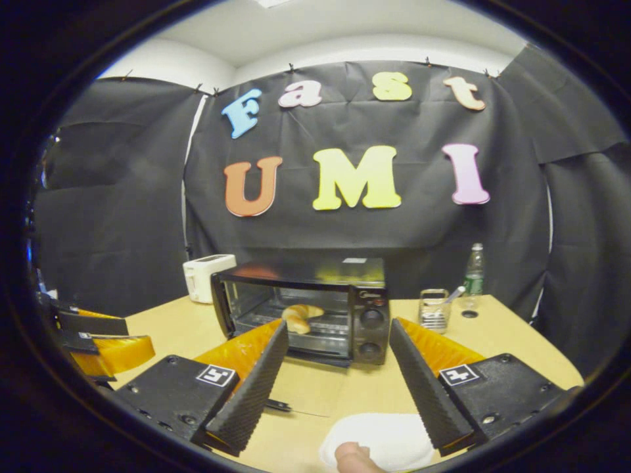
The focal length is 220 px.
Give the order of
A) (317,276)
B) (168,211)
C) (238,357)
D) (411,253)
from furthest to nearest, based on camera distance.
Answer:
1. (168,211)
2. (411,253)
3. (317,276)
4. (238,357)

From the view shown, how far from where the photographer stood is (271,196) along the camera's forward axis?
2.991 feet

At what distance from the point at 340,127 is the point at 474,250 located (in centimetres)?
79.0

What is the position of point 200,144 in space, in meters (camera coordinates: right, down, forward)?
(-0.704, -0.623, 1.004)

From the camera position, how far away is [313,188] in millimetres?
862

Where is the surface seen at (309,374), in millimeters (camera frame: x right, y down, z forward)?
(-18, 271, 290)

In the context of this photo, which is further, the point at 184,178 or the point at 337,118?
the point at 184,178

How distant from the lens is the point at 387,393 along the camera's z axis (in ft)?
0.726

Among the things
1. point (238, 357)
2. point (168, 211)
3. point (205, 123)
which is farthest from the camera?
point (205, 123)

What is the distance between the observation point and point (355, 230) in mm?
813

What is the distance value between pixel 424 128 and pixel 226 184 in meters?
0.996

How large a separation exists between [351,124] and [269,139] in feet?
1.319

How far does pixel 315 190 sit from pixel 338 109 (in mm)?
485

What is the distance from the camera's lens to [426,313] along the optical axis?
0.424m

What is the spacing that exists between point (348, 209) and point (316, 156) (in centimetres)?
31.4

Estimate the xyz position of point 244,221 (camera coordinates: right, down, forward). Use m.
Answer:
(-0.334, -0.079, 0.950)

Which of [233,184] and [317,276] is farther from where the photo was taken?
[233,184]

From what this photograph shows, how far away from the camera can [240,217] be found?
957 mm

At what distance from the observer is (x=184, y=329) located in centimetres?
40.8

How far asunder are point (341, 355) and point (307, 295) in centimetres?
24.4

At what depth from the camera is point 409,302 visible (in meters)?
0.591

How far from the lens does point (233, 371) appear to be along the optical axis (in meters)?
0.069

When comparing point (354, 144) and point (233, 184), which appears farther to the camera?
point (233, 184)
